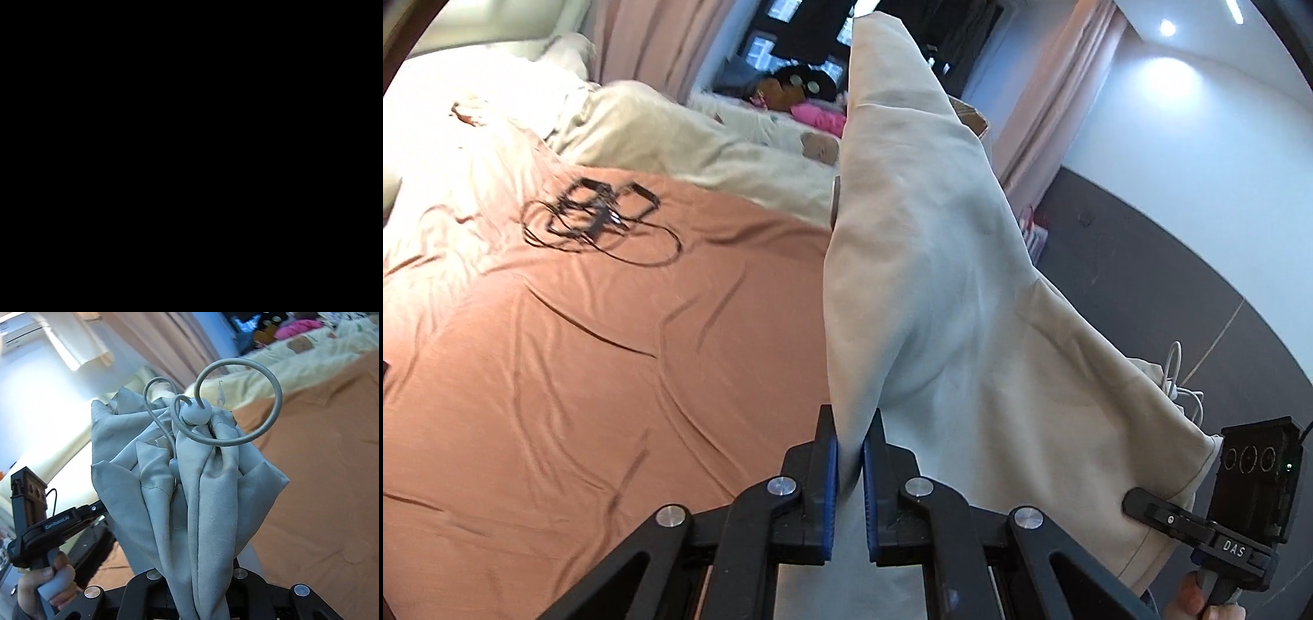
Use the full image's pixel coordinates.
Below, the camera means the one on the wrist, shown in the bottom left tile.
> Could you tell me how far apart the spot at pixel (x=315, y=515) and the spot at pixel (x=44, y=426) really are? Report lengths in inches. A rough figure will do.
65 in
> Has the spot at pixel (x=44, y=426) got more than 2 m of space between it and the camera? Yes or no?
no
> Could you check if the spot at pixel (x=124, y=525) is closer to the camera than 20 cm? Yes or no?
yes
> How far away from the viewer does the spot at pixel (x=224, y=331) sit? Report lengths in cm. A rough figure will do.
190 cm
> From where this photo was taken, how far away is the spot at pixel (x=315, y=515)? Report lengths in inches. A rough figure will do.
15 in
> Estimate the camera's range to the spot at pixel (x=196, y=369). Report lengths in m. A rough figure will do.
1.71 m
